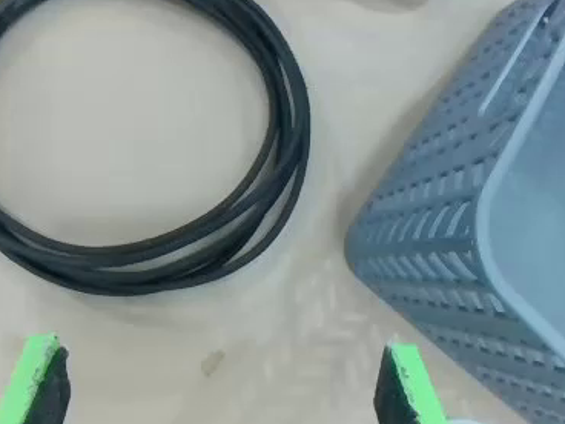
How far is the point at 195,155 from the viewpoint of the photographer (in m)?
0.253

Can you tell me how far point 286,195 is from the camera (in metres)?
0.262

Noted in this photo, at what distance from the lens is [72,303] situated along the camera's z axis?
0.232 metres

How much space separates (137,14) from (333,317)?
0.174 metres

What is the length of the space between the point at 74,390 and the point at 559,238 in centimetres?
27.3

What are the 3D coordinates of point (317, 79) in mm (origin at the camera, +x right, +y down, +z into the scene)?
(17, -66, 273)

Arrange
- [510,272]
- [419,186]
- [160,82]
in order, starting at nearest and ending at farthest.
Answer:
[419,186] → [160,82] → [510,272]

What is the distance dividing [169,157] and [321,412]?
0.461 ft

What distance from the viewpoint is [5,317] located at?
0.731 feet

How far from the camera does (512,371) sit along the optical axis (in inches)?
8.30

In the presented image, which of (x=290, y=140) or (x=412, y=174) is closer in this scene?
(x=412, y=174)

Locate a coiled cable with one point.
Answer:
[284,135]

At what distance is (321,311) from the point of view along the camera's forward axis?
262 mm

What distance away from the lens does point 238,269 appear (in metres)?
0.246

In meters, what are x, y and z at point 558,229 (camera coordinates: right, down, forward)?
(0.162, 0.011, 0.301)

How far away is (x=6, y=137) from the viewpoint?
9.06 inches

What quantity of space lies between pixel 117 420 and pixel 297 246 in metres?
0.116

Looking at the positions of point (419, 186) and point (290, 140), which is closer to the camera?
point (419, 186)
